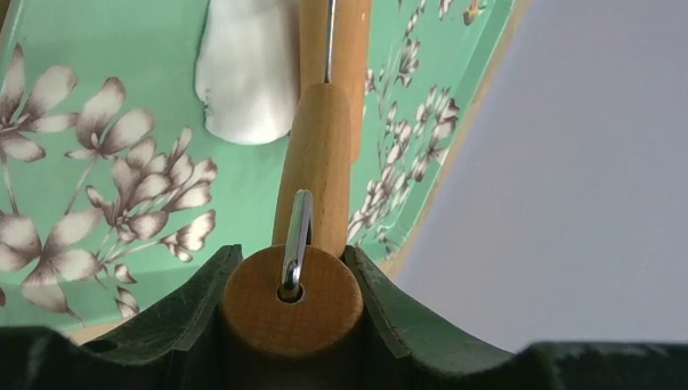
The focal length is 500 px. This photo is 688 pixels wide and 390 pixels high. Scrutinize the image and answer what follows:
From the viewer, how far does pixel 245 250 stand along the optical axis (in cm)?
29.7

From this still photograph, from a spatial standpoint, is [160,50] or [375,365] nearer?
[375,365]

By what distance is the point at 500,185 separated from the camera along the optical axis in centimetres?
64.8

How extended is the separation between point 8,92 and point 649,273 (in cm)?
62.3

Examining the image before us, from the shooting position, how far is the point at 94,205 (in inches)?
7.32

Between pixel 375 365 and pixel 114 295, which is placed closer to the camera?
pixel 375 365

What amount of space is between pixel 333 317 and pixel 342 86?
13.1 centimetres

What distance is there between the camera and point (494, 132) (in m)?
0.658

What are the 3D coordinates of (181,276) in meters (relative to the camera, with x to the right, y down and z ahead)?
(-0.085, 0.043, 0.254)

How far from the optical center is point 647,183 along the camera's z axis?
58.3cm

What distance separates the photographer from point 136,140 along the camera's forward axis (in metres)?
0.190

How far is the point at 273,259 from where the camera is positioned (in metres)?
0.103

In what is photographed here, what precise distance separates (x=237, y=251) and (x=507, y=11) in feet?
1.536

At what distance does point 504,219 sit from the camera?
0.640 metres

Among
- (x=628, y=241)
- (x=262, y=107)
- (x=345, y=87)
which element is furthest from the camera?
(x=628, y=241)

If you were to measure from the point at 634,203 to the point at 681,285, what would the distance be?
9.6 cm

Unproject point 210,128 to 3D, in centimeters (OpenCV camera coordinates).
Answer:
(-6.2, -3.1, 22.4)

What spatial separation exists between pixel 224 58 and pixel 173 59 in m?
0.026

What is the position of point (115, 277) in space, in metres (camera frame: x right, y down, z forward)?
(-0.102, 0.037, 0.213)

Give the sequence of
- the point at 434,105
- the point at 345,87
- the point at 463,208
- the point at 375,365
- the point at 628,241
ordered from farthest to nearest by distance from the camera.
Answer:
the point at 463,208 → the point at 628,241 → the point at 434,105 → the point at 345,87 → the point at 375,365

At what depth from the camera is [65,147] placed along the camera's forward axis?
165mm

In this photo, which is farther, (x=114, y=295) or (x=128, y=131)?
(x=114, y=295)

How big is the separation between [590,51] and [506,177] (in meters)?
0.182
